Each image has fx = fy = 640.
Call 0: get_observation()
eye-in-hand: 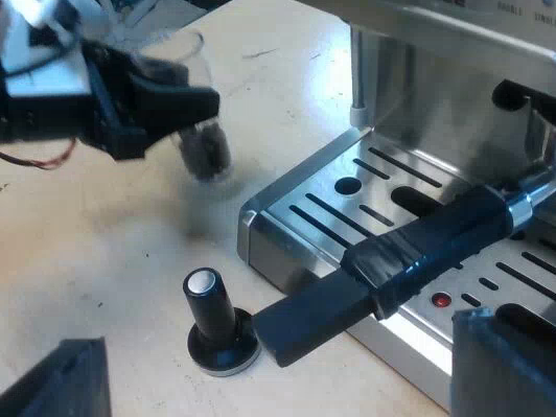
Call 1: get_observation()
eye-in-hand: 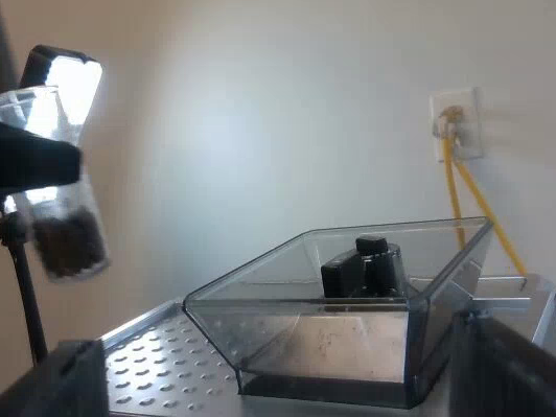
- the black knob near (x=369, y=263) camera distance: 40.1 centimeters
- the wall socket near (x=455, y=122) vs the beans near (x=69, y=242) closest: The beans
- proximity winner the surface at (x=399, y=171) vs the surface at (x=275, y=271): The surface at (x=275, y=271)
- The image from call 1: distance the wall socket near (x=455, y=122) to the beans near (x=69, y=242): 91.0 centimeters
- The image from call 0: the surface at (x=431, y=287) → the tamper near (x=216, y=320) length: 13.3 centimeters
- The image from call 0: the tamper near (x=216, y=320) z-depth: 40.1 centimeters
